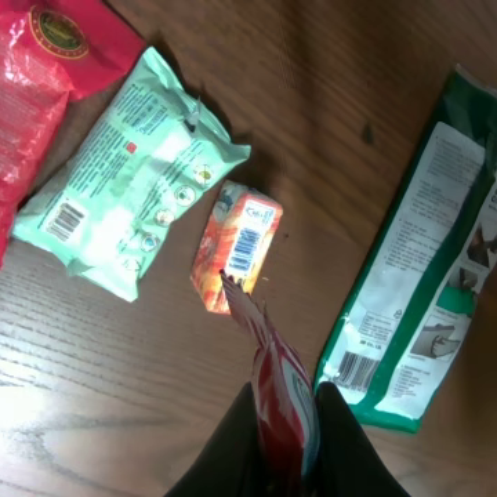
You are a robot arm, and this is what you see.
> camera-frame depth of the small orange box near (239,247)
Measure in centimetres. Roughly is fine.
26 centimetres
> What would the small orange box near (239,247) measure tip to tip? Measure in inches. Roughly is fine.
3 inches
